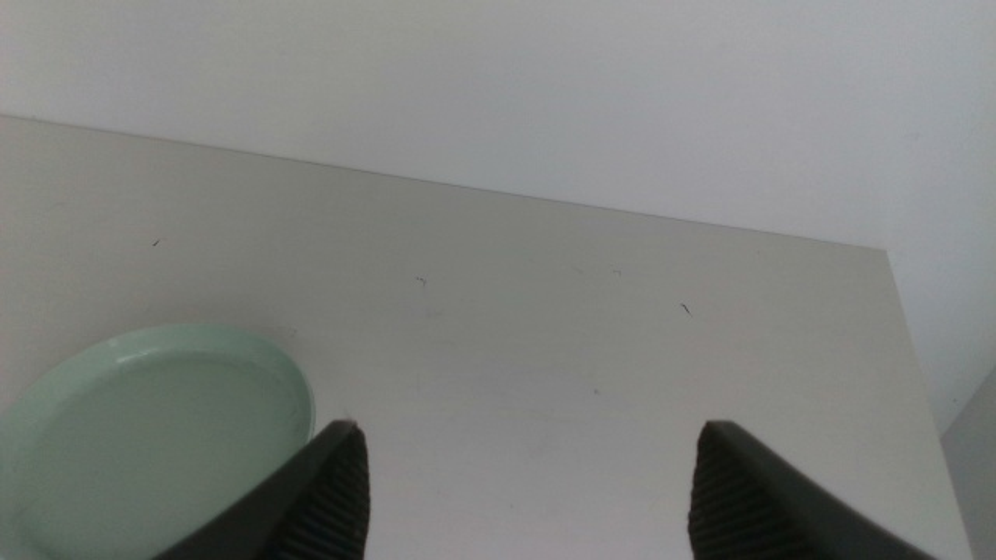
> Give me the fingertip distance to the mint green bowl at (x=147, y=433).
My estimate: 0.410 m.
